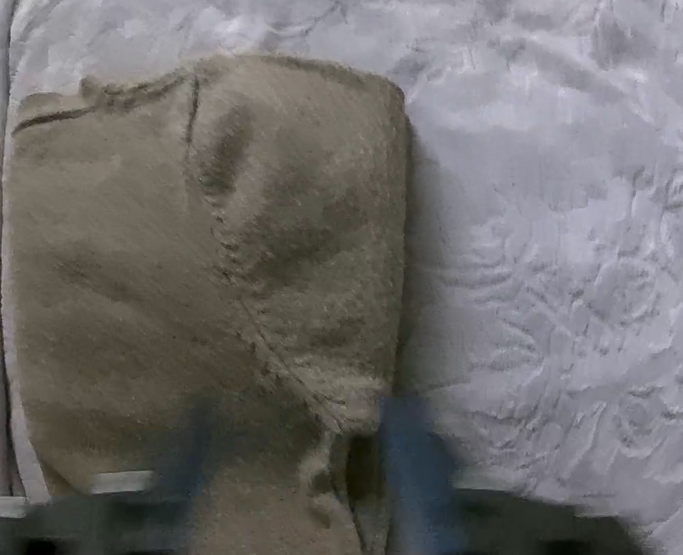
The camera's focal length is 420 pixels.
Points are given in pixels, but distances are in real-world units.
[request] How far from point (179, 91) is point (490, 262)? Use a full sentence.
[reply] Between point (490, 262) and point (179, 91), the distance is 17.8 cm.
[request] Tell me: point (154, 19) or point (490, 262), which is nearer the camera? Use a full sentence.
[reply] Looking at point (154, 19) and point (490, 262), what sits nearer the lens is point (490, 262).
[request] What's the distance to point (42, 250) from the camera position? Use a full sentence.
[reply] From the look of it, point (42, 250) is 18.6 cm from the camera.
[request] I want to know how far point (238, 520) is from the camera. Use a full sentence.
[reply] From where the picture was taken, point (238, 520) is about 16.3 cm away.
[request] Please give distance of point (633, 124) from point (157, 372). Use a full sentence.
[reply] The 3D distance between point (633, 124) and point (157, 372) comes to 28.0 cm.
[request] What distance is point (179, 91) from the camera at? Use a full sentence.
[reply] The depth of point (179, 91) is 19.3 cm.
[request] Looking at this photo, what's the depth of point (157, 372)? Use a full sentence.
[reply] From the lens, point (157, 372) is about 17.2 cm away.
